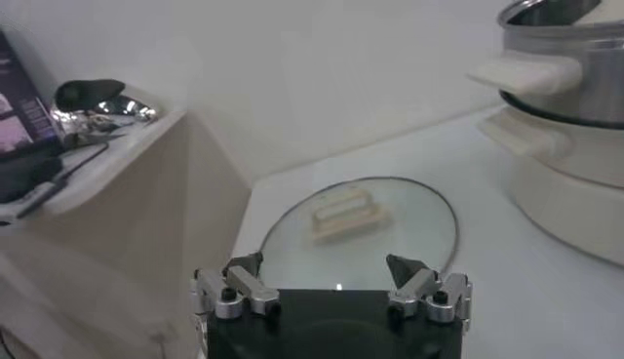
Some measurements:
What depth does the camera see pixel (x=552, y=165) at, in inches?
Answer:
Somewhere near 12.0 in.
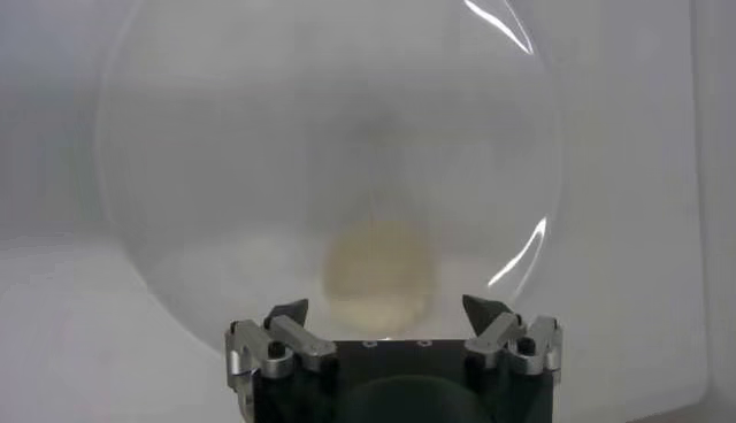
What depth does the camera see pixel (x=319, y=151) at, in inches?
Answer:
Somewhere near 10.5 in.
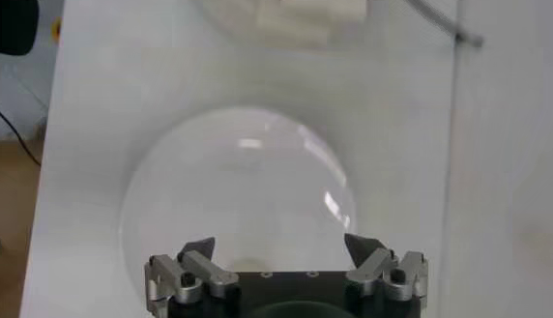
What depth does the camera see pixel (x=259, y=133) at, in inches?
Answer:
Somewhere near 17.0 in.
